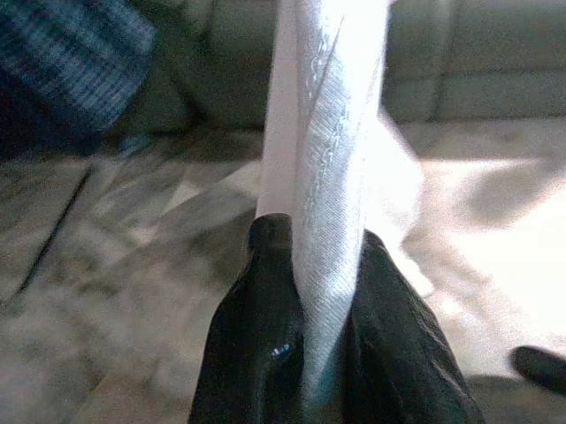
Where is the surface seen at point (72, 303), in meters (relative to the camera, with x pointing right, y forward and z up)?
(-0.590, 0.976, -0.259)

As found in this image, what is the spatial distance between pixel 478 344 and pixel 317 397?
2.642 feet

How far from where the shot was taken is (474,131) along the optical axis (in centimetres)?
96.3

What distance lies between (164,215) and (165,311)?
29.6 centimetres

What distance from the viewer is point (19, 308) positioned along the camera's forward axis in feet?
3.340

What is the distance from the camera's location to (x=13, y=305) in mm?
1029

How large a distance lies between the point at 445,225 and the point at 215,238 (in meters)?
0.585

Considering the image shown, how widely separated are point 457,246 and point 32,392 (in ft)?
3.585

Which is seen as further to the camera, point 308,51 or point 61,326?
point 61,326

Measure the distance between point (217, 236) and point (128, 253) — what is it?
0.915ft

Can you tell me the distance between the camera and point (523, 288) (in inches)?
30.02

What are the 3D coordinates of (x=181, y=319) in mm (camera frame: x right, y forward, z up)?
(-254, 867, -268)

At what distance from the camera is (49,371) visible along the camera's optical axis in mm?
887

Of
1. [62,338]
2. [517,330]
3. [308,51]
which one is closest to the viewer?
[308,51]

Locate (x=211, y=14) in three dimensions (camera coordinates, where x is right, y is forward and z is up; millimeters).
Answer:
(-172, 826, 456)

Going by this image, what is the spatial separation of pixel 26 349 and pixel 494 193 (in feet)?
4.171

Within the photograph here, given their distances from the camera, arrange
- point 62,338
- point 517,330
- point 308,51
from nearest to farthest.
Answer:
point 308,51, point 517,330, point 62,338

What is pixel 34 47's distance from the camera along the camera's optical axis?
0.689 metres

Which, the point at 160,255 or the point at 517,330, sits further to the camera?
the point at 160,255

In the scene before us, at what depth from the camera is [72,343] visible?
2.990ft

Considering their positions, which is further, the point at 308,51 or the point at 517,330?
the point at 517,330

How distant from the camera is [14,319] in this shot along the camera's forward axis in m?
1.001

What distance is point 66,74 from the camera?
0.734m
